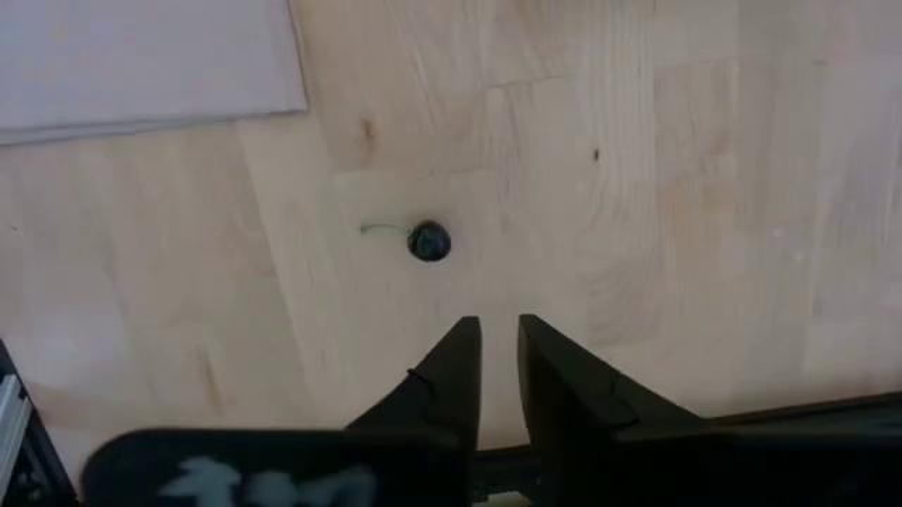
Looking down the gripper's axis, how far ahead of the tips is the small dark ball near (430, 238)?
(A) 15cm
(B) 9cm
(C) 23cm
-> (A)
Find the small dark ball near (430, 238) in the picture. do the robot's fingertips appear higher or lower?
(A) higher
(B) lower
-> (B)
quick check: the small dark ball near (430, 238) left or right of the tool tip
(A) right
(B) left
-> (B)
